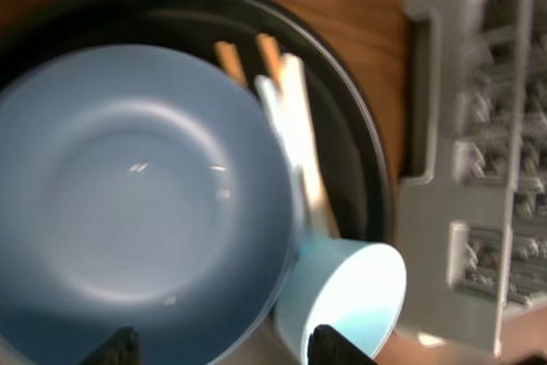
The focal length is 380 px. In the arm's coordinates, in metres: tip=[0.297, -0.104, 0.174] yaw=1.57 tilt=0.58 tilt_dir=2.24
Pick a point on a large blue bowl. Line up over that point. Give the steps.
Large blue bowl: at (115, 226)
Spot straight below the gripper: (102, 235)
Gap right in the picture ≈ 0.008 m
Gap up in the picture ≈ 0.005 m
Picture right, in the arm's axes = (cos(yaw), sin(yaw)) = (cos(1.57), sin(1.57)) = (0.001, 1.000)
Picture up, in the arm's axes = (-sin(yaw), cos(yaw)) = (-1.000, 0.001)
Move = gap right * picture right + gap up * picture up = 0.008 * (0.001, 1.000) + 0.005 * (-1.000, 0.001) = (-0.005, 0.008) m
Goal = tip + move = (0.297, -0.104) + (-0.005, 0.008) = (0.292, -0.096) m
Length of the move = sqrt((-0.005)^2 + 0.008^2) = 0.009 m
Already lined up (within 0.02 m)? 0.009 < 0.02, so yes
